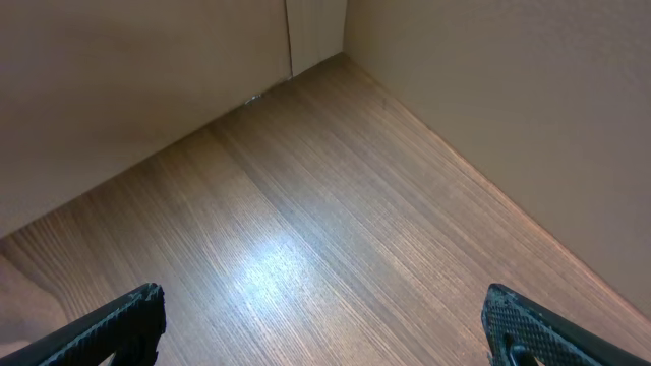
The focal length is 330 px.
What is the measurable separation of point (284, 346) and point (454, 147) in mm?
376

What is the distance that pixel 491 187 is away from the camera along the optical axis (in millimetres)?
488

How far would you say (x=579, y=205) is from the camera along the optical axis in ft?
1.287

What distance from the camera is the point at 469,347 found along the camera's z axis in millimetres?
385

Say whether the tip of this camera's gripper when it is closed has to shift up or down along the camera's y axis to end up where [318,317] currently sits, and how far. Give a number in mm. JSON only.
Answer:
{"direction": "down", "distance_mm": 129}

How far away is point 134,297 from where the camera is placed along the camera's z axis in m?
0.082

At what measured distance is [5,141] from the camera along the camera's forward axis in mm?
370

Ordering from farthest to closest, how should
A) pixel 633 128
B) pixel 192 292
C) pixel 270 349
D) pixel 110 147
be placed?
1. pixel 110 147
2. pixel 192 292
3. pixel 270 349
4. pixel 633 128

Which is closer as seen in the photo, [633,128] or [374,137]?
[633,128]

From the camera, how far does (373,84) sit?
0.589m

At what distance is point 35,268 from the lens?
0.428 meters

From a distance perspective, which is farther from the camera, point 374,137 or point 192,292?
point 374,137

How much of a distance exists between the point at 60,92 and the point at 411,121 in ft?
1.569

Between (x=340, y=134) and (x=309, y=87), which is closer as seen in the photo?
(x=340, y=134)

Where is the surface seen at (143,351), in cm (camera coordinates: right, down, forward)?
(-4.8, 4.4, 8.5)

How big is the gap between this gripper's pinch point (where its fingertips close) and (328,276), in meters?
0.340

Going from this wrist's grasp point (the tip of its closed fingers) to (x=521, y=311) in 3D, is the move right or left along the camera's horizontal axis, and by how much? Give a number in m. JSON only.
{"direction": "right", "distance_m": 0.047}

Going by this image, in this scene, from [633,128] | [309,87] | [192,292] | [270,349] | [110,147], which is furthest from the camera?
[309,87]

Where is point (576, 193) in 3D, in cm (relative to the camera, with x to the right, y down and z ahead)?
(29.5, 1.1, 38.7)

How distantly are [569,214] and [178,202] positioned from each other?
1.715 ft

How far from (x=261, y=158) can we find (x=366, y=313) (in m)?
0.272

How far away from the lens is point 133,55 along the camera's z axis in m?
0.398

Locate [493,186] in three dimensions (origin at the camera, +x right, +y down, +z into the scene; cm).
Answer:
(24.8, 0.4, 48.9)

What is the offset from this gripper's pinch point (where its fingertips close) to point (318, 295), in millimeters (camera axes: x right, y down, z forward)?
(-10, 106, 318)

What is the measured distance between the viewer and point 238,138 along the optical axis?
0.532 m

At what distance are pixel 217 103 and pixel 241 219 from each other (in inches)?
7.97

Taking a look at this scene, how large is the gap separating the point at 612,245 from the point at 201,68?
1.890 ft
